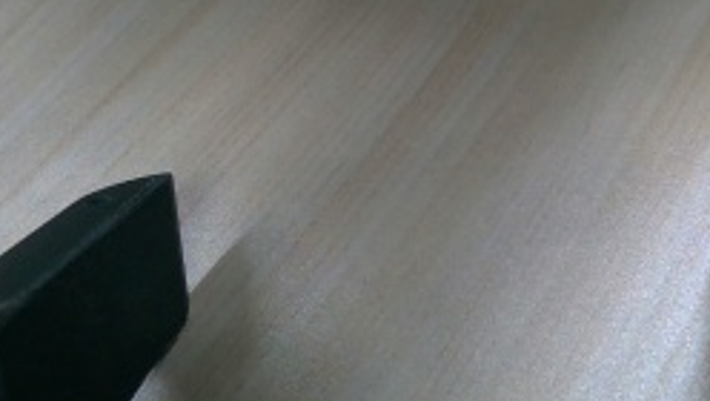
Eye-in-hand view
Input: How far into the scene is the point at 634,98, counting from the camera?
Output: ~4.3 inches
Input: How far into the scene is the point at 605,78, counting from the camera?
Output: ~4.4 inches
Input: How far into the scene is the point at 448,322, counting from the camera?
Output: ~3.9 inches
Input: How far into the scene is the point at 634,330, counting from the camera?
Output: ~3.7 inches
